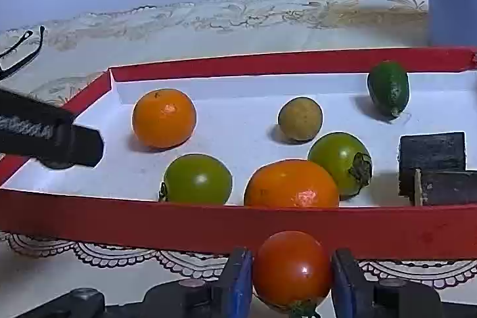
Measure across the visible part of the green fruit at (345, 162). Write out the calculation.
True size ≈ 3.4 cm
Edges: (323, 137), (365, 185)
Size in pixels = √((365 - 323)² + (185 - 137)²) = 64 px
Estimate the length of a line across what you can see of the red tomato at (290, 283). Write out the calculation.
True size ≈ 2.1 cm
Edges: (269, 306), (323, 249)
Size in pixels = √((323 - 269)² + (306 - 249)²) = 79 px
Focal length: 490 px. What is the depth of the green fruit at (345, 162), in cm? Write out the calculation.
Distance = focal length · true size / size in pixels = 490 · 3.4 / 64 = 26.0 cm
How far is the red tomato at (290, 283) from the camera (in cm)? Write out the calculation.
Distance = focal length · true size / size in pixels = 490 · 2.1 / 79 = 13.0 cm
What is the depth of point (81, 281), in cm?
22.5
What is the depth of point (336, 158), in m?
0.253
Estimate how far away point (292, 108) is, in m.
0.318
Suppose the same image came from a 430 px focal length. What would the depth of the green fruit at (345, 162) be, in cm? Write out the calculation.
Distance = focal length · true size / size in pixels = 430 · 3.4 / 64 = 22.8 cm
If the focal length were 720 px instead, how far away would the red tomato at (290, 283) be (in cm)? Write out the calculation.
Distance = focal length · true size / size in pixels = 720 · 2.1 / 79 = 19.1 cm
